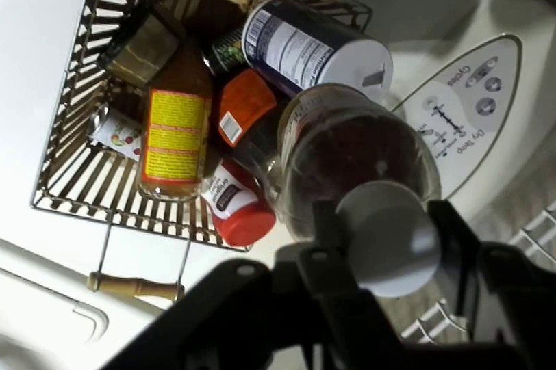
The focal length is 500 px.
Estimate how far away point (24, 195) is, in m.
0.641
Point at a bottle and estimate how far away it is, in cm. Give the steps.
Position in the image: (182, 89)
Edges: (168, 200), (184, 41)
Apparent size = sqrt((184 - 168)^2 + (200 - 41)^2) = 160 px
Actual size ≈ 16.6 cm
Depth = focal length * actual size / apparent size = 500 * 16.6 / 160 = 51.9 cm
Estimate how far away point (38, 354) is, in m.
0.767
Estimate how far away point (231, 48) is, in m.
0.539
